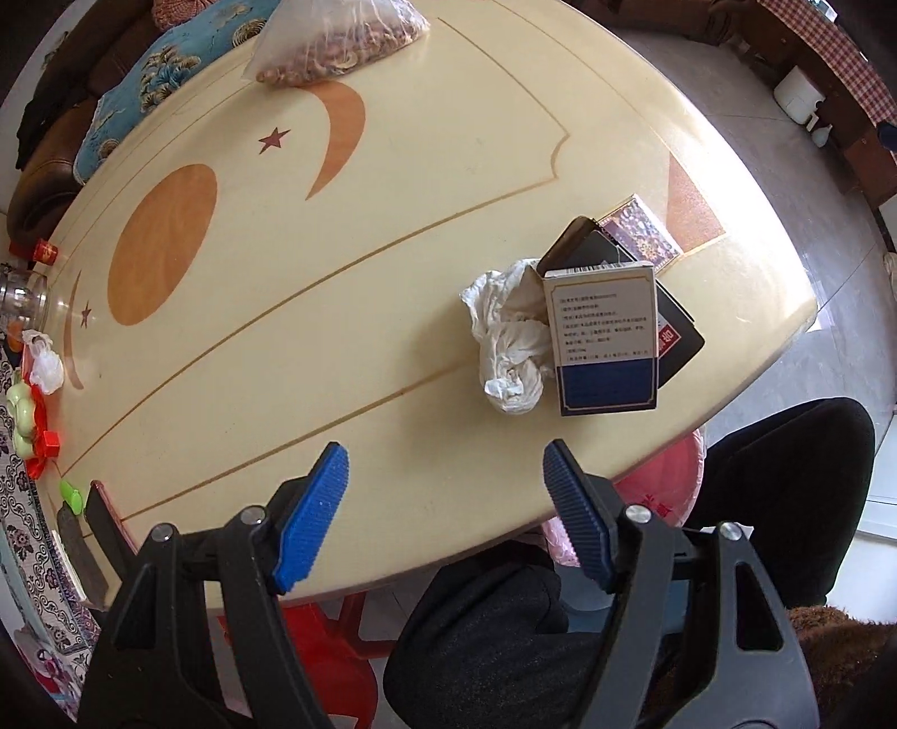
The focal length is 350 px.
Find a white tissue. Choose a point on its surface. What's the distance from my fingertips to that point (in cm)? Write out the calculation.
Where the fingertips would meet: pixel (448, 450), depth ≈ 13.1 cm
White tissue: pixel (505, 302), depth ≈ 20.3 cm
Ahead = object depth - fingertip depth = 20.3 - 13.1 = 7.2 cm
Right of the fingertips ≈ 3.4 cm
Down from the fingertips ≈ -7.0 cm
Straight-line distance = √(ahead² + right² + down²) = √(7.2² + 3.4² + (-7.0)²) = 10.6 cm
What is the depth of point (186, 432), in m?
0.23
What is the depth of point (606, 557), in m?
0.06
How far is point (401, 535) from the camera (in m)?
0.21
